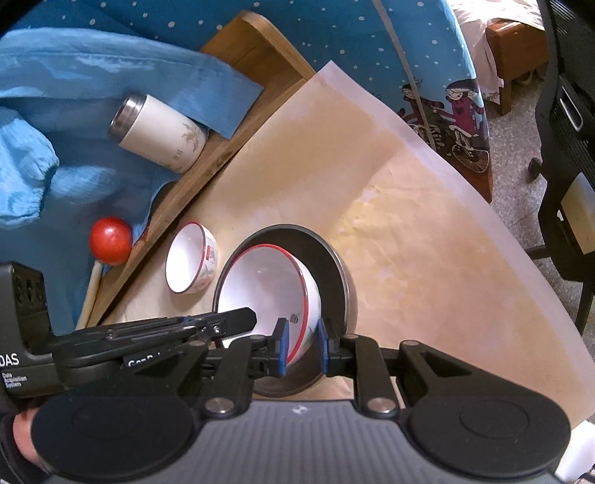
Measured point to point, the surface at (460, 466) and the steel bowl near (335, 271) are one hundred thirty-eight millimetres apart.
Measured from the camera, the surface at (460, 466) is thirty-two millimetres away.
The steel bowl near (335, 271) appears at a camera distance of one hundred sixty-seven millimetres.
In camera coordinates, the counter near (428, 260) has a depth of one hundred eighty-three millimetres.
